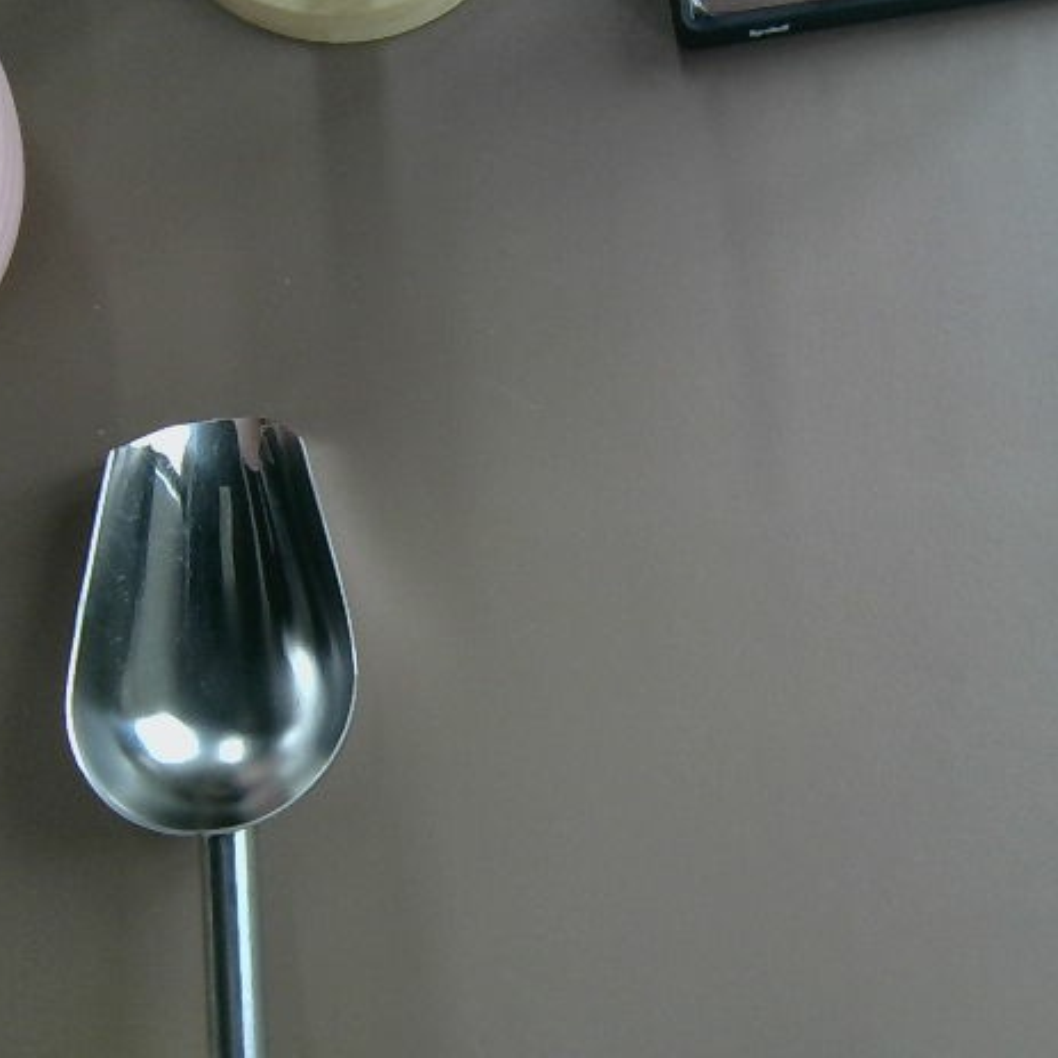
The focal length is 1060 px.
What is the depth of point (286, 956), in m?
0.390
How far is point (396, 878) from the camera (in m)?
0.393
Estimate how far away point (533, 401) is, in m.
0.400
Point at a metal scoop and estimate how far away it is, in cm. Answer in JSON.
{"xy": [213, 670], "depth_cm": 37.1}
